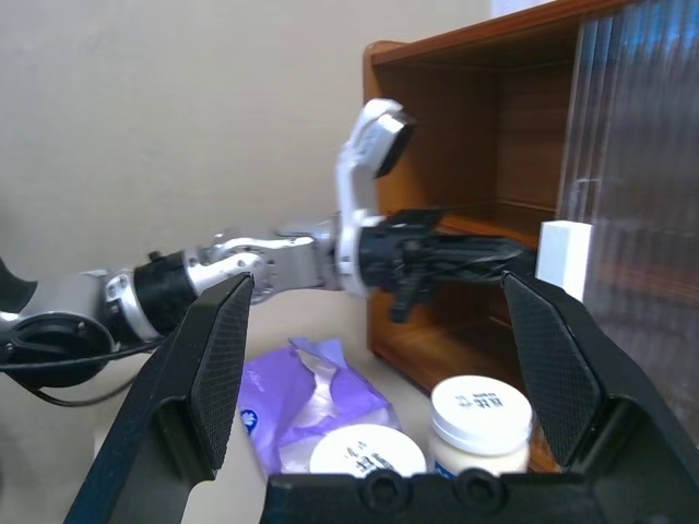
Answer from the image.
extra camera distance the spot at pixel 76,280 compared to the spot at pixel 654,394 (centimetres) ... 24.5
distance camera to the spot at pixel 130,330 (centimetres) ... 30.5
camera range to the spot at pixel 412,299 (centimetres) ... 28.8
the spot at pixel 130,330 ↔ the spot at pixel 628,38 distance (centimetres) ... 34.2
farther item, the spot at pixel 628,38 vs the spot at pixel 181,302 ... spot at pixel 181,302
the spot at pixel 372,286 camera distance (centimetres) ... 30.3
